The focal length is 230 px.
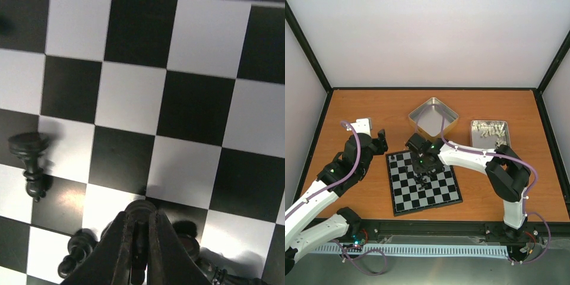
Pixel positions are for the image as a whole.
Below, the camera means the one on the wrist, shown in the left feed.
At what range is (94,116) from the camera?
11.8 cm

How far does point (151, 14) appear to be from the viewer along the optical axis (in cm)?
10.6

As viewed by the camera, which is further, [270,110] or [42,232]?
[42,232]

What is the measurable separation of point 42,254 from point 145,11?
0.467 feet

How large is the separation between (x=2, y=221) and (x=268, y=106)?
0.513 feet

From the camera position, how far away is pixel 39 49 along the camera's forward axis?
0.118 meters

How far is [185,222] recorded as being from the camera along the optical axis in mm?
117

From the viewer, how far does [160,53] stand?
0.108 meters

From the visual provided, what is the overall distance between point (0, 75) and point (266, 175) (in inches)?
5.70

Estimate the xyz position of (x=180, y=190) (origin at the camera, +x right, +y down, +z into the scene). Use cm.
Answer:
(1.9, 2.4, 11.5)

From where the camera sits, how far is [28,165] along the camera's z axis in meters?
0.114

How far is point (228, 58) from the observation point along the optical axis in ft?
0.340

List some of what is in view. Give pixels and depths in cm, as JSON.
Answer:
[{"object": "board", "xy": [128, 95], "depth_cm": 11.3}]

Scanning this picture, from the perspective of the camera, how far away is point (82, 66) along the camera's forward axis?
11.5 cm

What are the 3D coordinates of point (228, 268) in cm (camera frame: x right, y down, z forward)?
(4.3, 6.3, 11.7)

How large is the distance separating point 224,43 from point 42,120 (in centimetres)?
9.7

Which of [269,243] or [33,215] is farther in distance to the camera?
[33,215]
